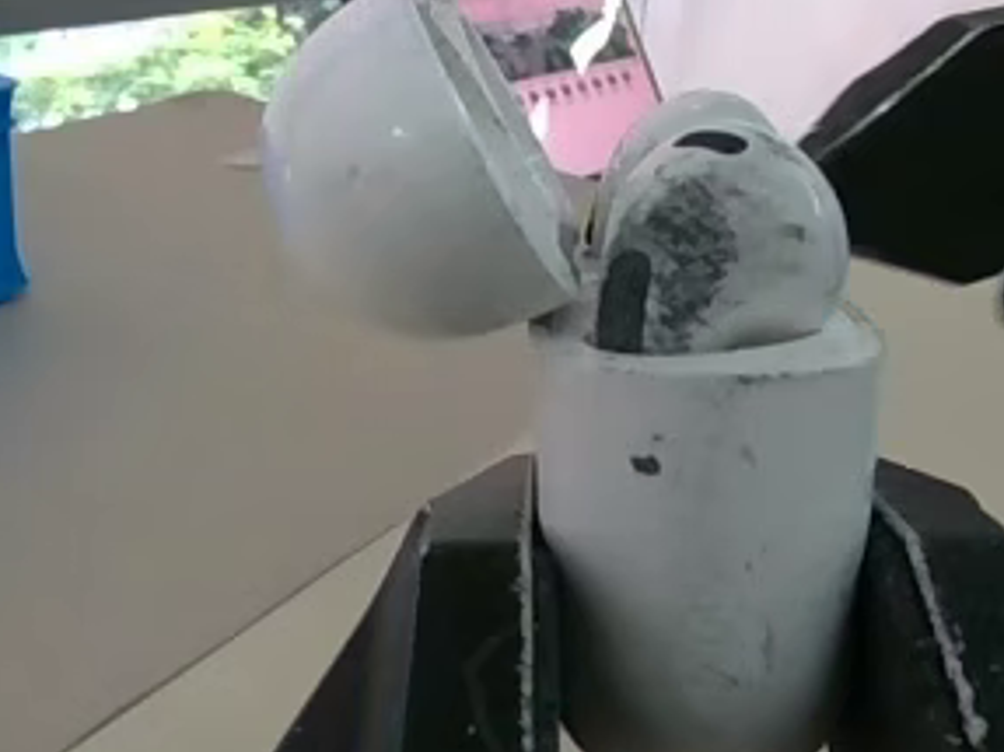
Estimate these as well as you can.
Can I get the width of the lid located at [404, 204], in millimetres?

15 millimetres

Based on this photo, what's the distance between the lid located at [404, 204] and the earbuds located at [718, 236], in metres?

0.017 metres

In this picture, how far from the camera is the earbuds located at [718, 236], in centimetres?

7.5 centimetres

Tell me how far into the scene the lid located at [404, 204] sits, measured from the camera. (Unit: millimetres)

71 millimetres

